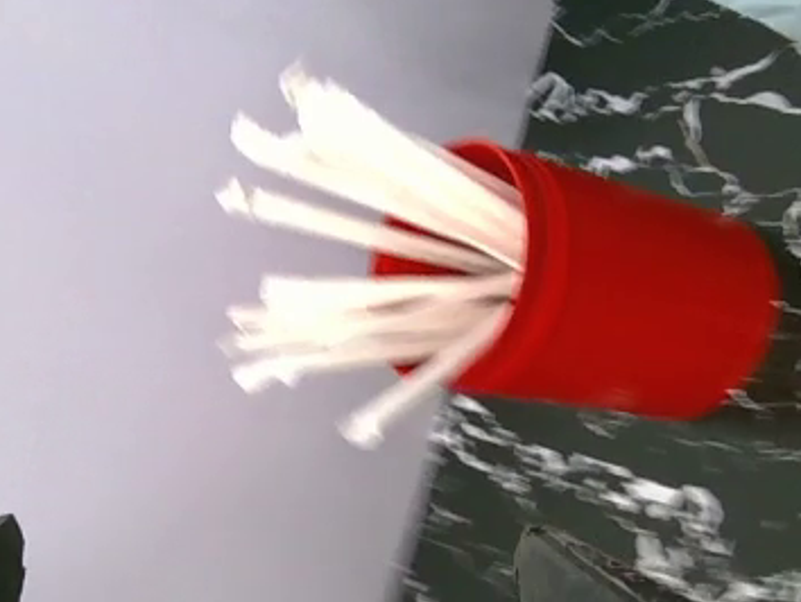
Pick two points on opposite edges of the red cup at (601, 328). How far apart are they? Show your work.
Physical size ≈ 10.0 cm
Edges: (592, 407), (620, 185)
Size in the image = √((620 - 592)² + (407 - 185)²) = 224 px
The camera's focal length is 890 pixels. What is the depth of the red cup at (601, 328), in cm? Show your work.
Depth = focal length × physical size / size in the image = 890 × 10.0 / 224 = 39.7 cm
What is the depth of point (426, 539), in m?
0.61
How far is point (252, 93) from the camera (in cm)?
47.8
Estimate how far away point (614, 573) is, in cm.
11.6
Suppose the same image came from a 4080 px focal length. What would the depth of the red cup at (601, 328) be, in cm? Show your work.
Depth = focal length × physical size / size in the image = 4080 × 10.0 / 224 = 182.1 cm
